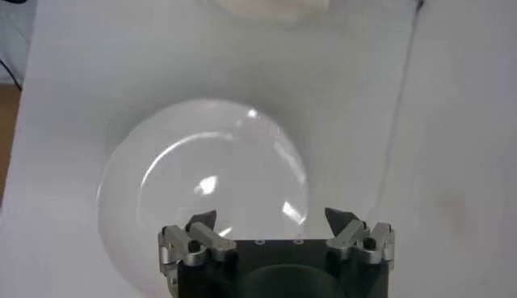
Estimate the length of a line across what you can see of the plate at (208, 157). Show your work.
Real size ≈ 30.7 cm
Opposite edges: (99, 233), (291, 144)
Apparent size = √((291 - 99)² + (233 - 144)²) = 212 px
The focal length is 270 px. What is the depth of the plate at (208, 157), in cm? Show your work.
Depth = focal length · real size / apparent size = 270 · 30.7 / 212 = 39.1 cm
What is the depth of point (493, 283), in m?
0.34
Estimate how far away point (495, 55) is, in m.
0.38
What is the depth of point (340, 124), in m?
0.48
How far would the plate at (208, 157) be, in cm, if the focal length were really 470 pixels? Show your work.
Depth = focal length · real size / apparent size = 470 · 30.7 / 212 = 68.1 cm
